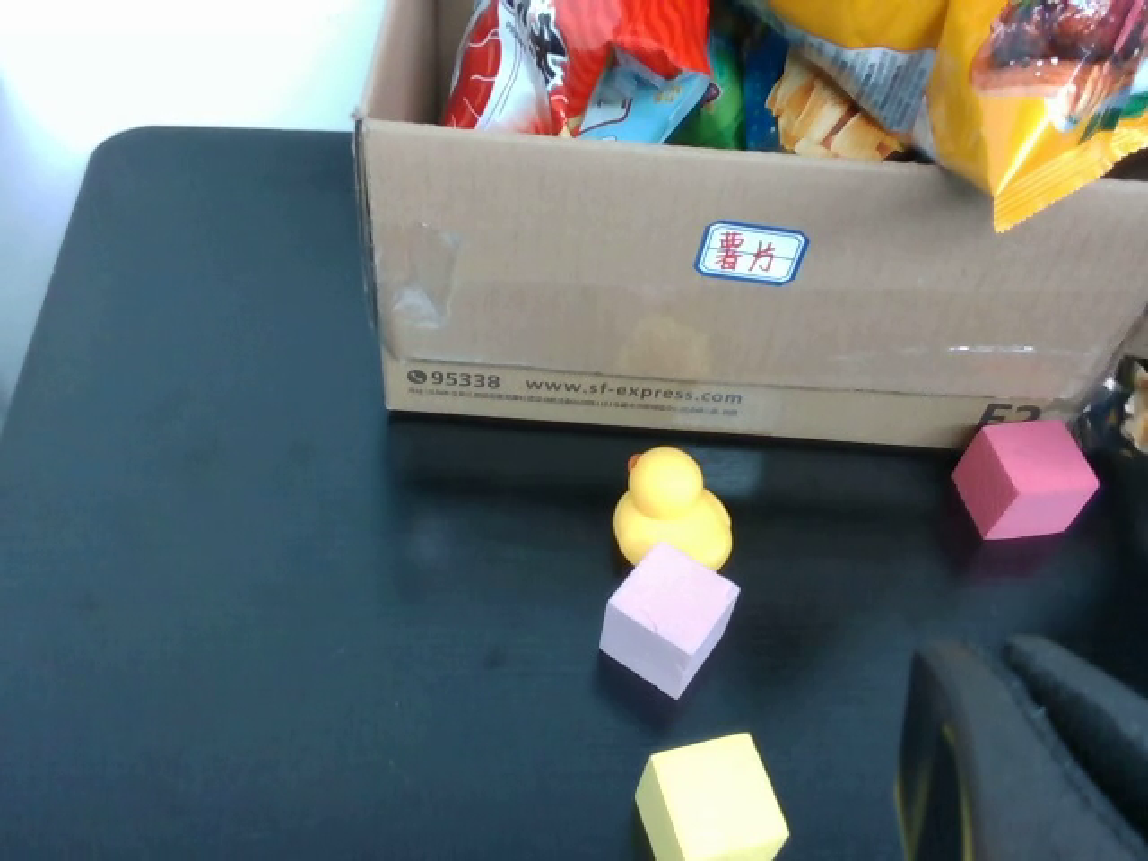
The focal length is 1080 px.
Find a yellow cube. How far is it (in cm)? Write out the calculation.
Pixel: (713, 800)
Edge pixels: (641, 823), (773, 791)
Span in pixels = √((773 - 641)² + (823 - 791)²) = 136 px
True span ≈ 4.8 cm
Depth = focal length · true span / span in pixels = 1080 · 4.8 / 136 = 38.1 cm
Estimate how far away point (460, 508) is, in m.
0.47
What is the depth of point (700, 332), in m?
0.45
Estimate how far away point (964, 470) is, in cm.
48.8
